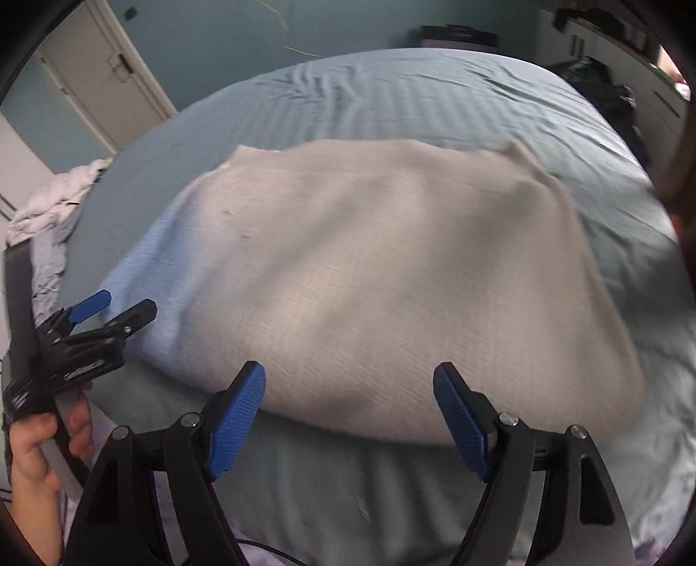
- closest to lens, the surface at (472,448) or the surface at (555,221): surface at (472,448)
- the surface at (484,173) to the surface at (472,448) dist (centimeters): 28.6
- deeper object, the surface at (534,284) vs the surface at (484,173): surface at (484,173)
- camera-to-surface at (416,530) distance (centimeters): 16.9
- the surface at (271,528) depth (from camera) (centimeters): 18.2
